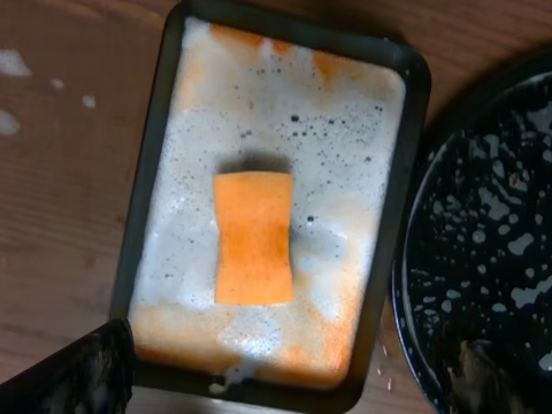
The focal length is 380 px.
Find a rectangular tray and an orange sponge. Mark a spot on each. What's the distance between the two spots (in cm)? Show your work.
Rectangular tray: at (151, 207), depth ≈ 27.8 cm
Orange sponge: at (254, 237), depth ≈ 26.6 cm
Difference across the image ≈ 8.1 cm
Depth difference = 27.8 - 26.6 = 1.2 cm
Distance = sqrt(difference across the image^2 + depth difference^2) = sqrt(8.1^2 + 1.2^2) = 8.2 cm
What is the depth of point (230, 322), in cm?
28.8
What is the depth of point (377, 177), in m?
0.293
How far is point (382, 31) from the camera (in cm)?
29.5
